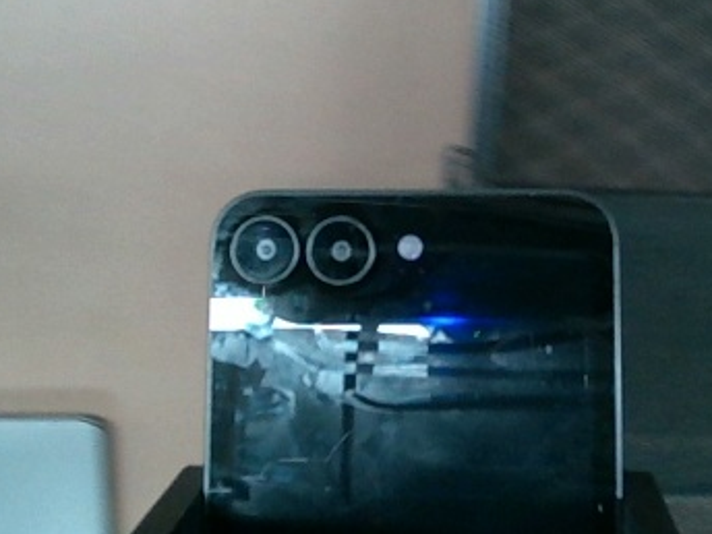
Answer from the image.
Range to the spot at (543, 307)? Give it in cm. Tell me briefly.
I'd say 14.3 cm.
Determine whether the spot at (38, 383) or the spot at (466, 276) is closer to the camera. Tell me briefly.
The spot at (466, 276) is closest.
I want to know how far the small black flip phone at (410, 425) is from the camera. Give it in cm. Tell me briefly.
Depth: 14.7 cm.
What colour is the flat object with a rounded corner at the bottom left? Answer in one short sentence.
It is a pale silvery blue-grey.
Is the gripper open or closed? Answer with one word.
Open
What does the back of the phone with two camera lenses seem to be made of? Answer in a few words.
Glossy glass or plastic
